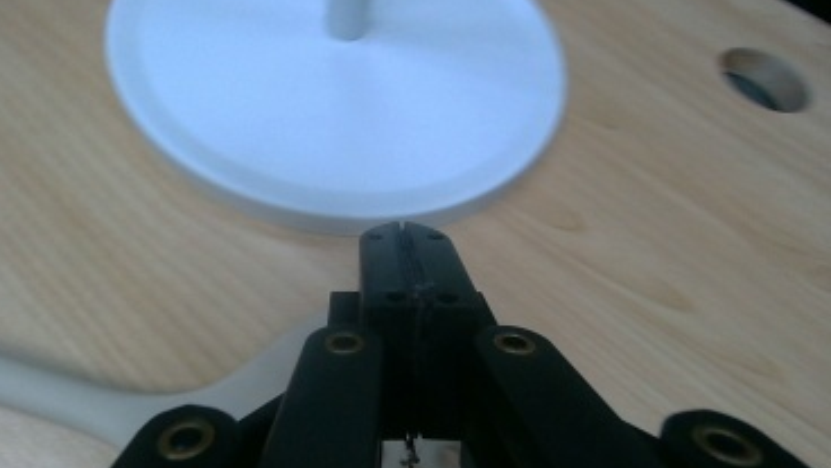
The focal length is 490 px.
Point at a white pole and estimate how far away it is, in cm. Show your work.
Pixel: (346, 26)
Edge pixels: (331, 3), (369, 8)
Span in pixels = √((369 − 331)² + (8 − 3)²) = 38 px
Actual span ≈ 1.7 cm
Distance from the camera = focal length × actual span ÷ span in pixels = 490 × 1.7 ÷ 38 = 21.9 cm
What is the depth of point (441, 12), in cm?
24.5
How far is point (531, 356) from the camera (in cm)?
7.0
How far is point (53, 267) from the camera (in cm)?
16.8
